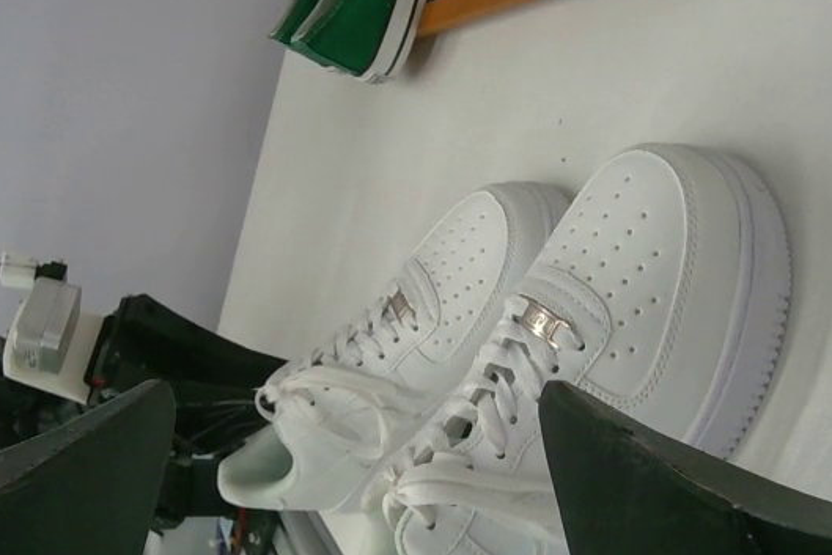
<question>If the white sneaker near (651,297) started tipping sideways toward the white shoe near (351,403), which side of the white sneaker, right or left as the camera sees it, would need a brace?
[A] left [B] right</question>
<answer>[A] left</answer>
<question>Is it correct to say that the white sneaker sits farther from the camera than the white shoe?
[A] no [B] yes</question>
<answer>[A] no</answer>
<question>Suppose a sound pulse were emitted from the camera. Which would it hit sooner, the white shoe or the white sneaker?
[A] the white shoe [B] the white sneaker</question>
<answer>[B] the white sneaker</answer>
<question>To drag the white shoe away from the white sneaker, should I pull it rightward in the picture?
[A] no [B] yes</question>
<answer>[A] no</answer>
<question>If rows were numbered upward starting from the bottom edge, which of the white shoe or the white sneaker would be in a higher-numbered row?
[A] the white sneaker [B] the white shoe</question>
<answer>[A] the white sneaker</answer>
